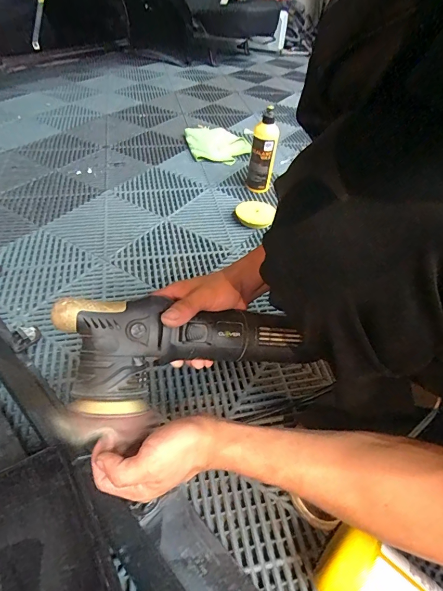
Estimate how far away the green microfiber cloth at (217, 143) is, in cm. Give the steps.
Edges: (185, 140), (251, 148)
Physical size ≈ 21.2 cm
Size in pixels = √((251 − 185)² + (148 − 140)²) = 66 px
Focal length ≈ 360 px
Depth = focal length × physical size / size in pixels = 360 × 21.2 / 66 = 115.6 cm
